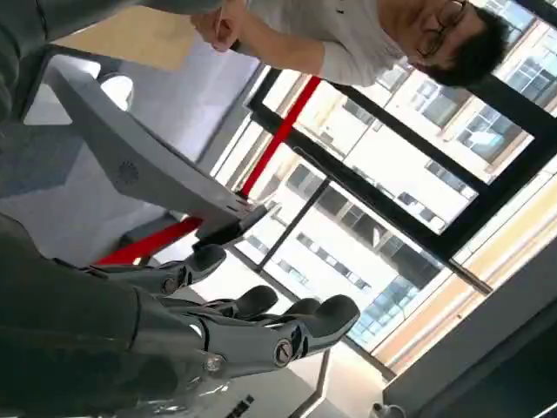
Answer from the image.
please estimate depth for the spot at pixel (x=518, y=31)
Roughly 3.02m from the viewpoint.
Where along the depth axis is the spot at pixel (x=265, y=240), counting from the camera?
Close to 4.24m.
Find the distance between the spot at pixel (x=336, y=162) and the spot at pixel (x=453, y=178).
Looks like 1.05m.
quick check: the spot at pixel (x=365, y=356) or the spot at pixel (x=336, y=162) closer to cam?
The spot at pixel (x=336, y=162) is closer.
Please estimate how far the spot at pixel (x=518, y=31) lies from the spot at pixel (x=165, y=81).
2.73m
